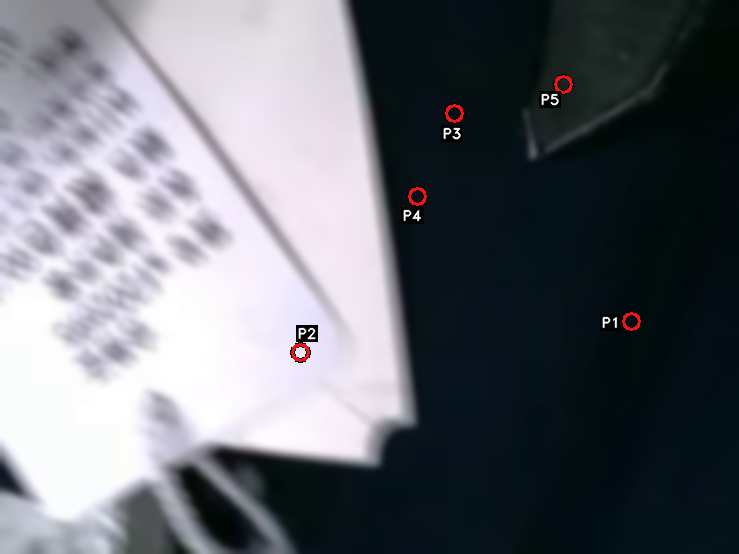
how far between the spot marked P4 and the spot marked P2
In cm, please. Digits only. 2.7
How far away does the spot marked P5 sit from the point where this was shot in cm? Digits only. 8.8
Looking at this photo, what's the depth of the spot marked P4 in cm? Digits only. 11.1
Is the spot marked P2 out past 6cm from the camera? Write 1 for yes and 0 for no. 1
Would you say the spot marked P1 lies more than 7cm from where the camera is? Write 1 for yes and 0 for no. 1
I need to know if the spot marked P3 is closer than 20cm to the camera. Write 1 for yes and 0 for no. 1
